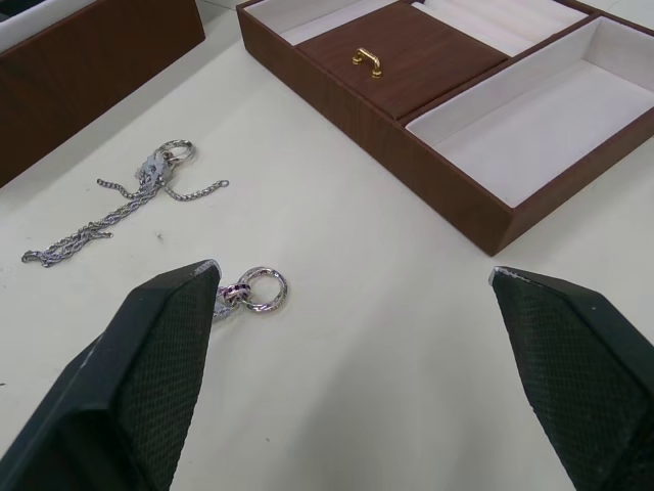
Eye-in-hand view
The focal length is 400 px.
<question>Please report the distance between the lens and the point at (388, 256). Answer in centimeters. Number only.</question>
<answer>16.7</answer>
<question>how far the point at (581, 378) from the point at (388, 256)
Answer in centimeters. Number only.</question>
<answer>10.2</answer>
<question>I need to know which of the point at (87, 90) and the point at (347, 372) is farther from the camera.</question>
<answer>point at (87, 90)</answer>
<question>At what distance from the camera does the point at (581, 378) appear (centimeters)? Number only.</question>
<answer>6.8</answer>
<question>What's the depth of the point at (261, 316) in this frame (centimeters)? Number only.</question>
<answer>15.3</answer>
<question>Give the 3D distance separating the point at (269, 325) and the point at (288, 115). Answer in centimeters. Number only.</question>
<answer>12.7</answer>
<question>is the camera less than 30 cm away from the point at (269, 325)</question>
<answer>yes</answer>
